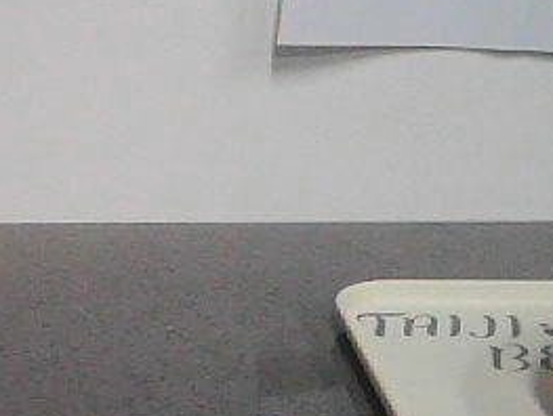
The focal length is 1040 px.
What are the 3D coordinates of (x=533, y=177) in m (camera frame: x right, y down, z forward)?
(0.170, -0.020, 0.736)

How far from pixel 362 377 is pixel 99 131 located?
0.912 feet

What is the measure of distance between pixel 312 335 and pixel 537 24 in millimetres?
294

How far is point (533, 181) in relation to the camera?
0.738 metres

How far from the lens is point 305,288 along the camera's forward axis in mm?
585

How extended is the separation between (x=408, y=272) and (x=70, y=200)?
22.4 cm

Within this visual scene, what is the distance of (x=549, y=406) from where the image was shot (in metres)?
0.456

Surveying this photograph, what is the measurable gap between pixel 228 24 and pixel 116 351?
0.872 feet

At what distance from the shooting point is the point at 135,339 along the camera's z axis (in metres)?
0.498

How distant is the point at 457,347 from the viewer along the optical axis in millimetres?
511

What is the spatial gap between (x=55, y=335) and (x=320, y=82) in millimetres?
276

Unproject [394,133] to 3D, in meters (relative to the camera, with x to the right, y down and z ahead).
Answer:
(0.077, -0.049, 0.709)

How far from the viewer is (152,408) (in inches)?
16.87

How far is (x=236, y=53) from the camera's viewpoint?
2.207 feet

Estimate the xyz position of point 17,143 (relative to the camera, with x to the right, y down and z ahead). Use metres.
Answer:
(-0.168, -0.043, 0.662)

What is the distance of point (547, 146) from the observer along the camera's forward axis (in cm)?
73.1

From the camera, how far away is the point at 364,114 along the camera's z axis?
2.299 feet

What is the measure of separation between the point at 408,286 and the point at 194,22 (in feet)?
0.734
